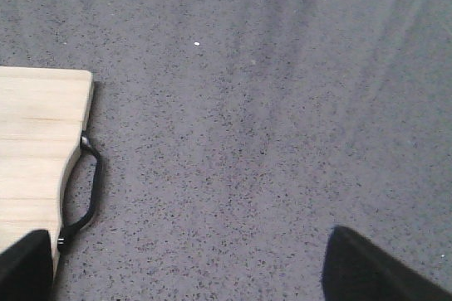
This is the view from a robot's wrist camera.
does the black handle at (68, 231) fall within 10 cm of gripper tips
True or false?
false
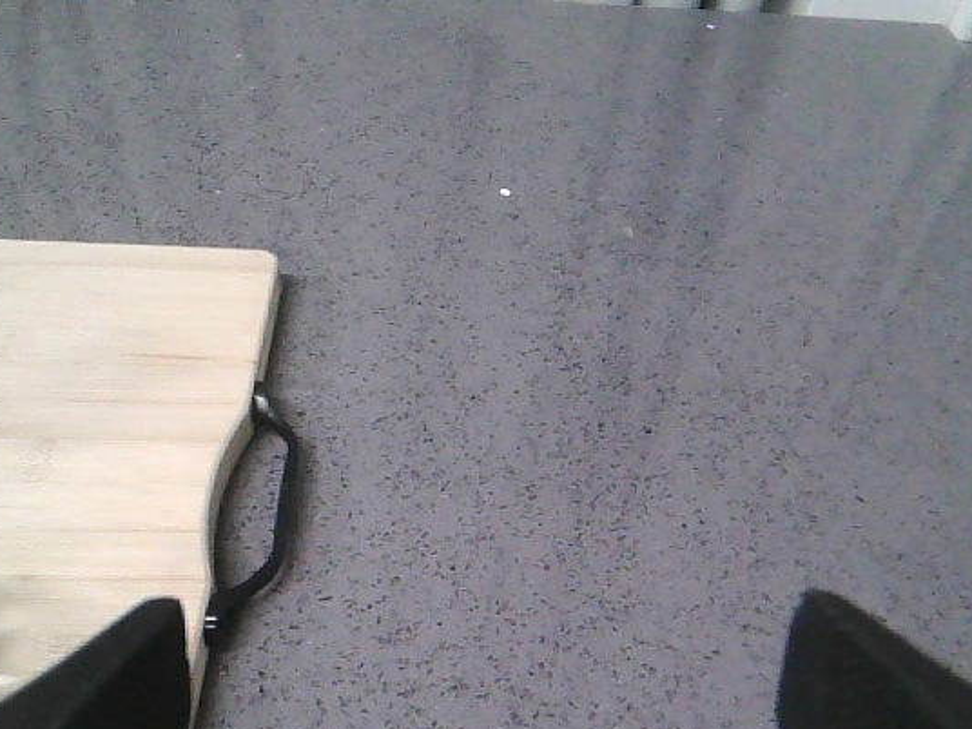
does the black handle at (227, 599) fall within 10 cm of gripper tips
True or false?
false
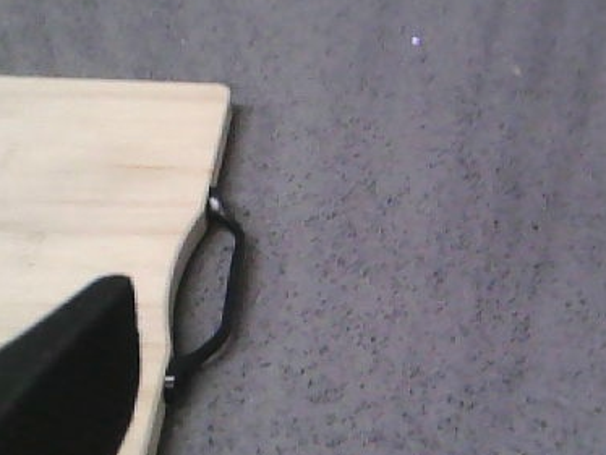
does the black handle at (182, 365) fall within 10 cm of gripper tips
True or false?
false
